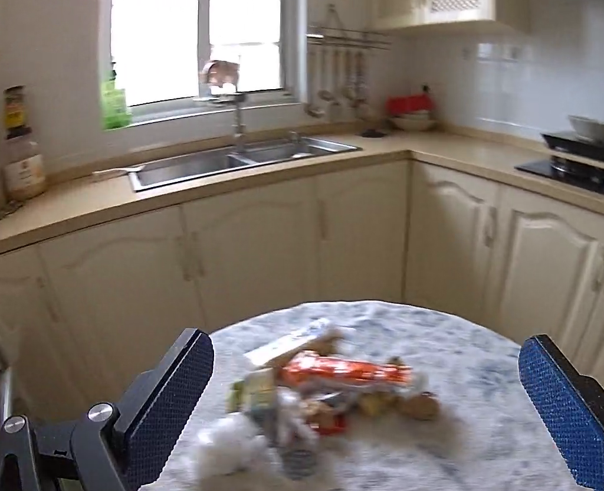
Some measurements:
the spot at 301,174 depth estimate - 1.21 m
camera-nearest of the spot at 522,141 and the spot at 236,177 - The spot at 236,177
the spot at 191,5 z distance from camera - 1.43 m
